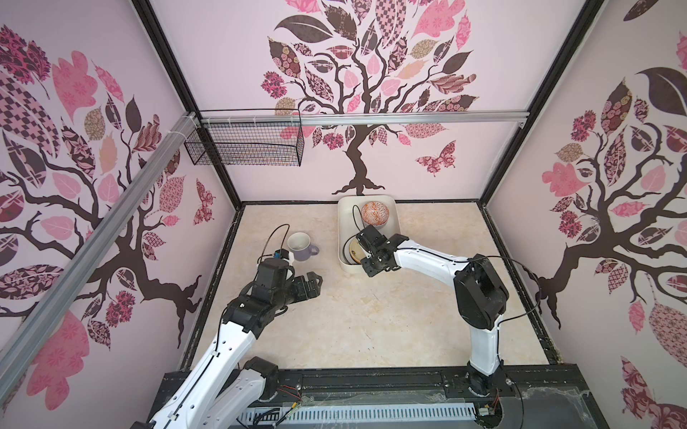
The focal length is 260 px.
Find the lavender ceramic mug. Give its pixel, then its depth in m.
(300, 244), 1.051 m
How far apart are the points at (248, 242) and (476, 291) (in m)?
0.902
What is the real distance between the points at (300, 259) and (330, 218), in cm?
24.8
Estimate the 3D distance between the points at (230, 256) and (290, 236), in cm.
26.8
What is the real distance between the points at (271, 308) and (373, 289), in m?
0.488
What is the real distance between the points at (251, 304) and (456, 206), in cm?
102.4
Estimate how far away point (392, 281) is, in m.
0.977
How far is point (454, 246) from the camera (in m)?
1.081
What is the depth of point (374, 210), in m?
1.127
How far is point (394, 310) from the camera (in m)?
0.909
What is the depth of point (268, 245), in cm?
57.5
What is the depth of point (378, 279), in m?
0.979
